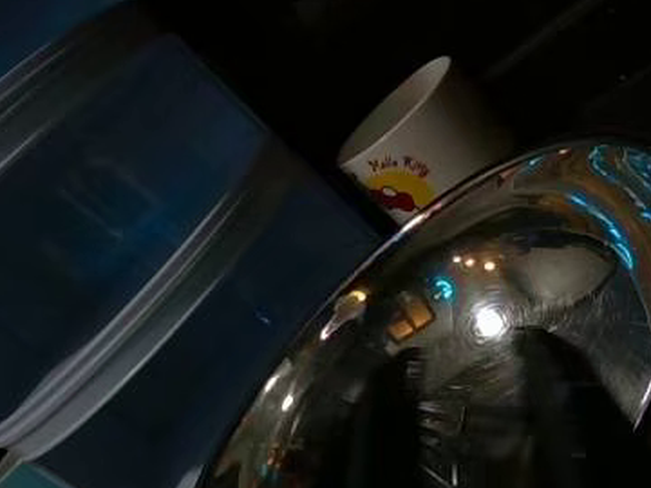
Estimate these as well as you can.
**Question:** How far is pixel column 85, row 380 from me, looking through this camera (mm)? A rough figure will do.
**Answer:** Looks like 365 millimetres.

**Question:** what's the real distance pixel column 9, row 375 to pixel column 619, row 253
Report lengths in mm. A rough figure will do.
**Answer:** It comes to 334 millimetres.

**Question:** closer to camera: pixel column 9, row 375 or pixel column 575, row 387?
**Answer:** pixel column 575, row 387

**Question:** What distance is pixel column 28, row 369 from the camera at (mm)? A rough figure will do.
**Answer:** Roughly 403 millimetres from the viewpoint.

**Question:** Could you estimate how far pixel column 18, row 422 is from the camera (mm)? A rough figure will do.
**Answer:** Its depth is about 377 millimetres.

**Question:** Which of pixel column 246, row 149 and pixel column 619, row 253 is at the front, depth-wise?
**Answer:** Pixel column 619, row 253 is nearer the lens.

